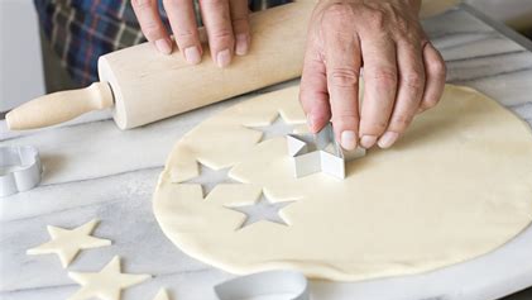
Prompt: In this photo, does the star-shaped dough cutout @ (x=70, y=242) lie less than 0.7 metres from the point the shot was taken from?
Response: no

Prompt: Distance of the metal star cookie cutter @ (x=320, y=153) from the lens in metres? Roughly is fine.
Response: approximately 1.08 metres

Prompt: What distance separates the star-shaped dough cutout @ (x=70, y=242) from the spot at (x=121, y=168) in metres? Roughly is fine.
Response: approximately 0.12 metres

Prompt: Which of the rolling pin handle and the spot at (x=77, y=28) is at the greater distance from the camera?
Response: the spot at (x=77, y=28)

Prompt: Based on this photo, what's the distance between the rolling pin handle @ (x=60, y=106) and the rolled out dough @ (x=359, y=210) in metres? Roughly is fine.
Response: approximately 0.30 metres

